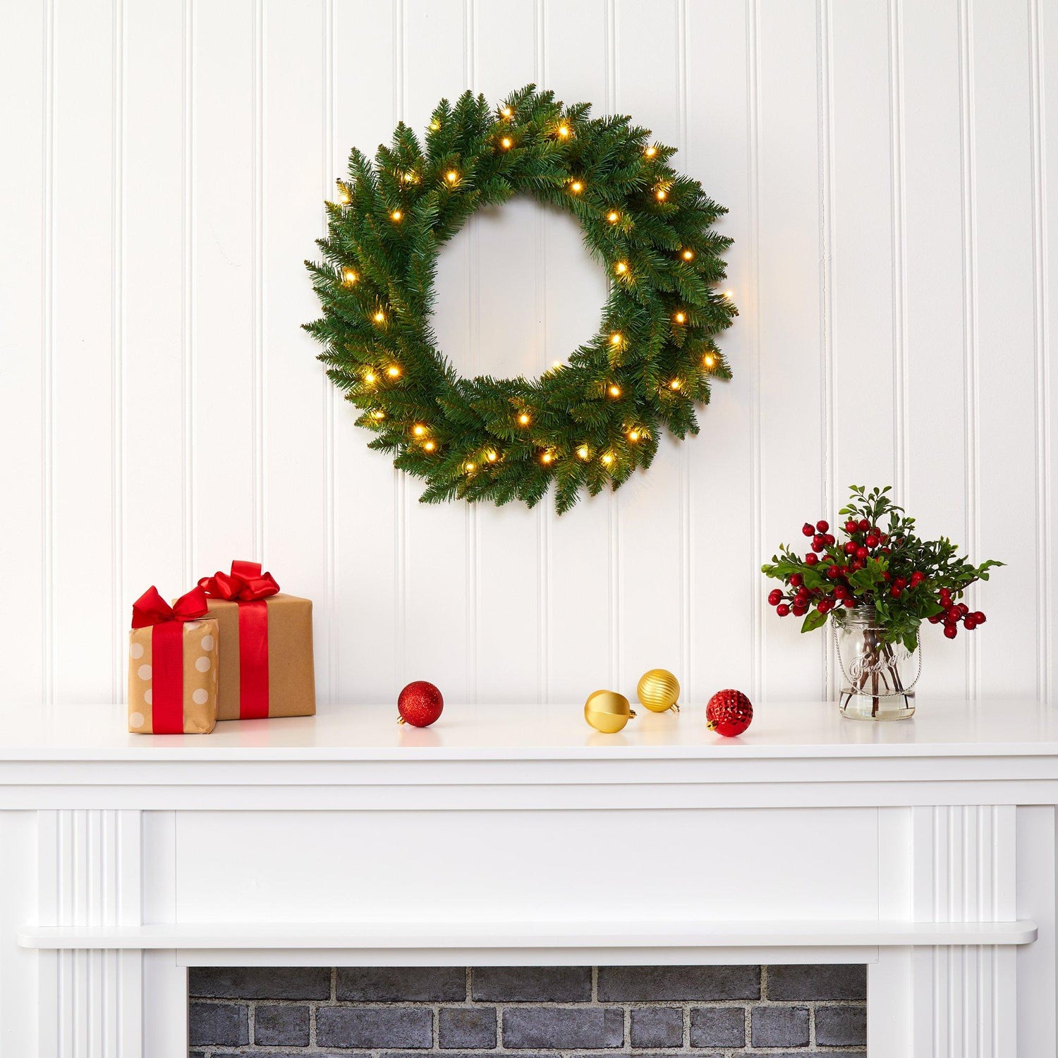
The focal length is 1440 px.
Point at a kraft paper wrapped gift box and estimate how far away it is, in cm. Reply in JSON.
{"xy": [260, 645], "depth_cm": 193.9}
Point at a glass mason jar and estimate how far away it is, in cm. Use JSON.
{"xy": [874, 669], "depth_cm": 193.8}
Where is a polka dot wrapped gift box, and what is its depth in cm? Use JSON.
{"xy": [173, 666], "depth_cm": 184.1}
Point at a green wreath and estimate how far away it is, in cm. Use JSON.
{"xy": [598, 374], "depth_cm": 202.8}
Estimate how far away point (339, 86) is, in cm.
208.6
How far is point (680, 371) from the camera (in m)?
2.042
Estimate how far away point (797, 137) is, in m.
2.097
